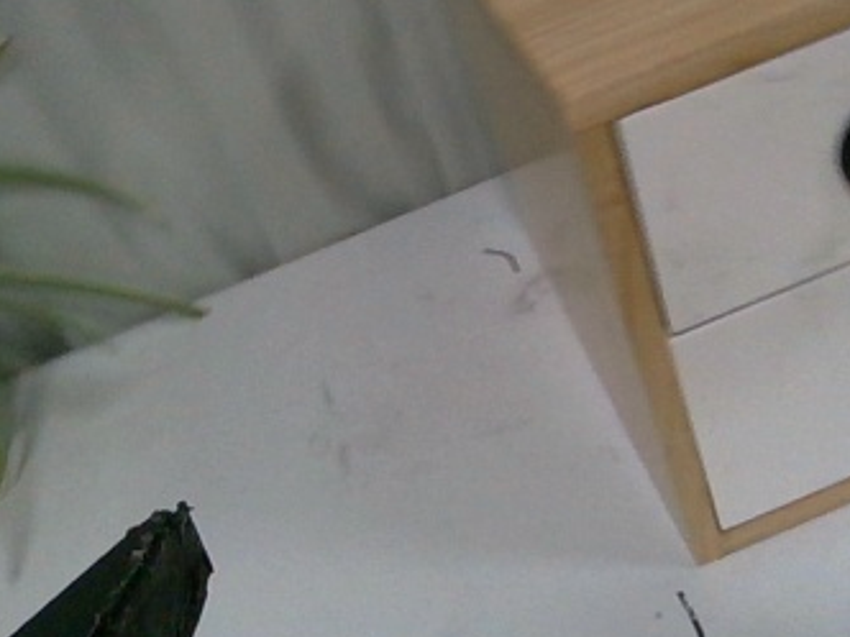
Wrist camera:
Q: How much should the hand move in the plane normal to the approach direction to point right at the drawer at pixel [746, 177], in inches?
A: Right: 2.5 in, down: 2.0 in.
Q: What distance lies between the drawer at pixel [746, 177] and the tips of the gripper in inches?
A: 8.0 in.
